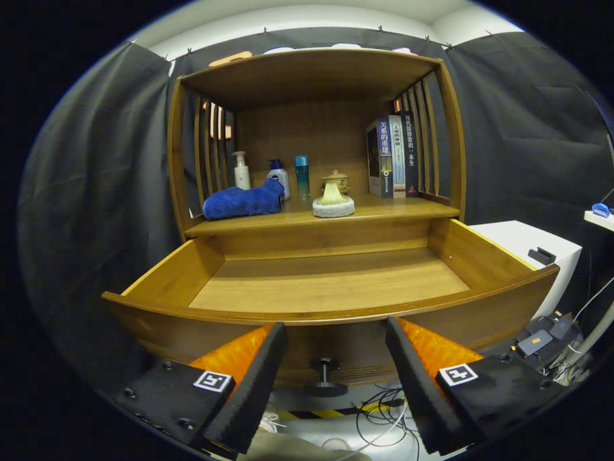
Query: How far from the countertop near [367, 213] is the white pump bottle near [242, 170]?
Result: 0.429 m
Query: Looking at this photo, what's the depth of point [429, 192]?
Result: 0.487 m
Query: What's farther from the viewpoint: the white pump bottle near [242, 170] or the drawer near [328, 282]?
Result: the white pump bottle
Query: Relative to the blue cloth near [244, 201], how far back does the wooden cabinet near [314, 148] sit?
Result: 0.232 m
